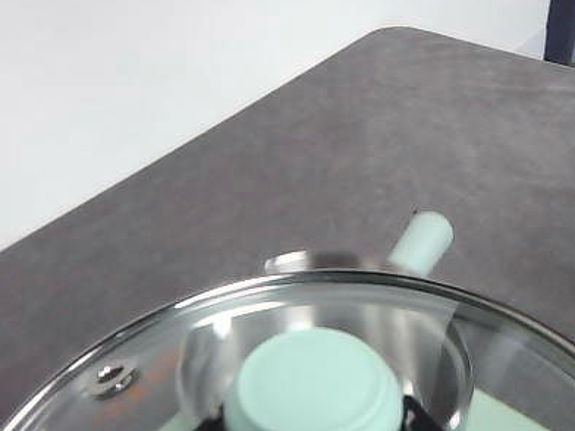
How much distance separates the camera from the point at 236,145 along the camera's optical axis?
0.77m

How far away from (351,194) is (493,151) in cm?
17.1

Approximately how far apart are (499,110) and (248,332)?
67.4cm

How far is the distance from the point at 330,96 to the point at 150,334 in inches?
27.24

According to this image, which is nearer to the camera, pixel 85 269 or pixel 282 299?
pixel 282 299

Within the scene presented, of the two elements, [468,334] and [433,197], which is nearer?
[468,334]

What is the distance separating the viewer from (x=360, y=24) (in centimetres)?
96.4

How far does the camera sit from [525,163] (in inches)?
27.71

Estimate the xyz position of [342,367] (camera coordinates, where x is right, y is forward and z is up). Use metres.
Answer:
(0.010, 0.115, -0.027)

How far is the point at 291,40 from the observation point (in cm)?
86.5

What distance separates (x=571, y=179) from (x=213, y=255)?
1.212 feet

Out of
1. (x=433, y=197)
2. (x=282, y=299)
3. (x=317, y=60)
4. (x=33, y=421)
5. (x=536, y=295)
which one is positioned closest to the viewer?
(x=33, y=421)

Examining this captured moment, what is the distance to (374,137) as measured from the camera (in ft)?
2.51

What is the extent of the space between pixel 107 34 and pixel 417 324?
0.56 metres

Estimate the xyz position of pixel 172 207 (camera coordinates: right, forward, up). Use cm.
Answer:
(-11.8, 68.9, 0.8)

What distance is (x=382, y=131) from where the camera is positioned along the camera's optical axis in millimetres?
776

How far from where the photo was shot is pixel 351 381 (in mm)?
112

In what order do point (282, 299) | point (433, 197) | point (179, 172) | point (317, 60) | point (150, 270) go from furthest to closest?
1. point (317, 60)
2. point (179, 172)
3. point (433, 197)
4. point (150, 270)
5. point (282, 299)

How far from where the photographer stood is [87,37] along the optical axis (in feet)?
2.12

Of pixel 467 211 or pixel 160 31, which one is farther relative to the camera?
pixel 160 31

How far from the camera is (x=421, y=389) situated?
0.571 feet

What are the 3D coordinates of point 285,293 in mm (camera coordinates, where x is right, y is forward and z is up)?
(-1, 195, -23)

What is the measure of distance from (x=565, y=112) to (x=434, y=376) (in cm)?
68.3
